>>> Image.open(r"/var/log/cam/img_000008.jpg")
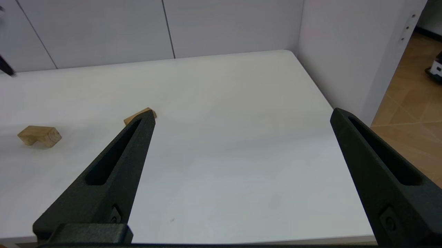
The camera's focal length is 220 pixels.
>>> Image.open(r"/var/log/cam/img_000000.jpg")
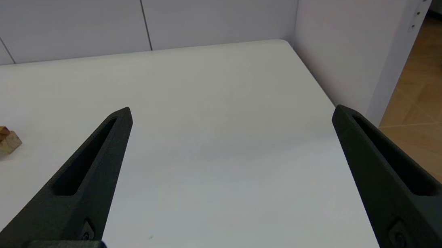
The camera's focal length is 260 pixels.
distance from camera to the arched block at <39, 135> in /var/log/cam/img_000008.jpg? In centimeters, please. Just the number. 39.1
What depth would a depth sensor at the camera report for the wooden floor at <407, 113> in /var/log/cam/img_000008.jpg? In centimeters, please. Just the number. 162.4
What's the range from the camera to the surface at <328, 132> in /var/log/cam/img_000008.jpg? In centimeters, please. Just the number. 38.5
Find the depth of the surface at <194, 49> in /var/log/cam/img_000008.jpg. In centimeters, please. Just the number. 68.2
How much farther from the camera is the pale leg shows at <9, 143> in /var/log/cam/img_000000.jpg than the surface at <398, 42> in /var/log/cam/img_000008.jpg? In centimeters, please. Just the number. 11.0
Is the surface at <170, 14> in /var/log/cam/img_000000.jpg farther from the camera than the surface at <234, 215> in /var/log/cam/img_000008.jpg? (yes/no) yes
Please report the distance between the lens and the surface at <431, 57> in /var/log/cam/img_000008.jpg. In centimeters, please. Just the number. 225.0
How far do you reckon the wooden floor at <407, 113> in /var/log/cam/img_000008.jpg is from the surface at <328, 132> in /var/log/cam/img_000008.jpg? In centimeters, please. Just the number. 171.3
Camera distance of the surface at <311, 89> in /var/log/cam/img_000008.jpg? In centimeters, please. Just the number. 49.7
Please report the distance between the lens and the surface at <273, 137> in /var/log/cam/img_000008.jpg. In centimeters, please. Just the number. 38.5
